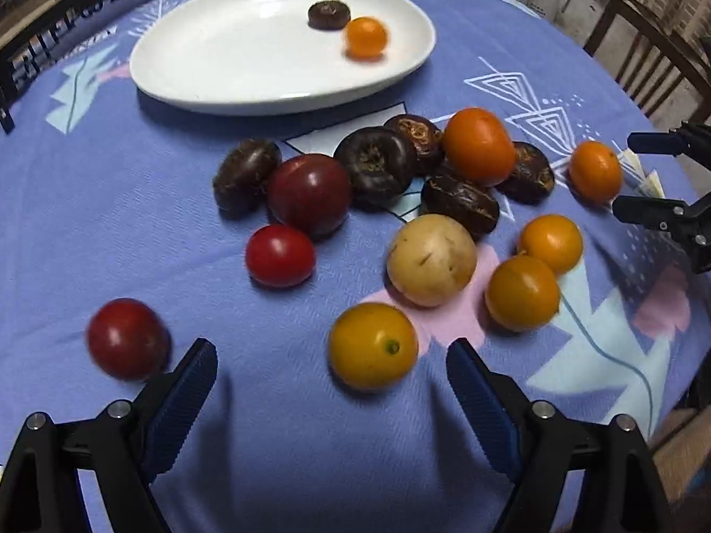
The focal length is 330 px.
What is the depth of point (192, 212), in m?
0.171
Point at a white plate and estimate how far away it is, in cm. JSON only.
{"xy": [230, 68], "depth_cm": 21.9}
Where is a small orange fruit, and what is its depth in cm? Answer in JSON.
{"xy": [365, 37], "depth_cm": 20.7}
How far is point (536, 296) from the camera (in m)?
0.120
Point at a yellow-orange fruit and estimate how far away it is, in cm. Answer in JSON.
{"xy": [372, 345], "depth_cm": 10.9}
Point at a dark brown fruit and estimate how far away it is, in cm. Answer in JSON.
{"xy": [328, 14], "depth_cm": 23.1}
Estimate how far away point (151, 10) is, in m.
0.317
